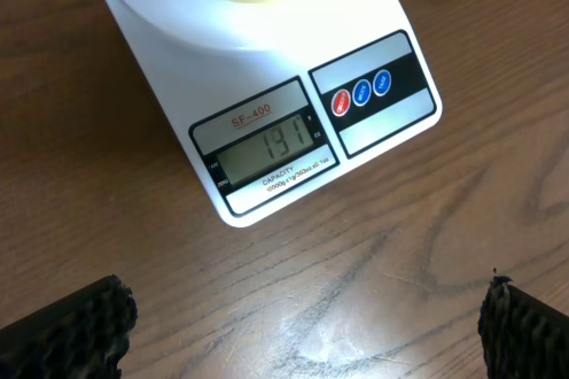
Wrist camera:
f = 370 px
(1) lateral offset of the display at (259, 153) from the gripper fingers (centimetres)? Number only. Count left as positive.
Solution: 2.9
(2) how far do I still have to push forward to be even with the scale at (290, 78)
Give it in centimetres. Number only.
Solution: 13.8
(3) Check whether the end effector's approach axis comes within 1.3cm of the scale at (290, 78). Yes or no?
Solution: No
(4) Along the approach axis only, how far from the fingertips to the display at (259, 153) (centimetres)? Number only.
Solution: 11.7
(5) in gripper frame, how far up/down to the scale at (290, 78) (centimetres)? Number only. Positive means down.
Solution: -2.8
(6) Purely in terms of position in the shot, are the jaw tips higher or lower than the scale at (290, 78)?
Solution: Lower
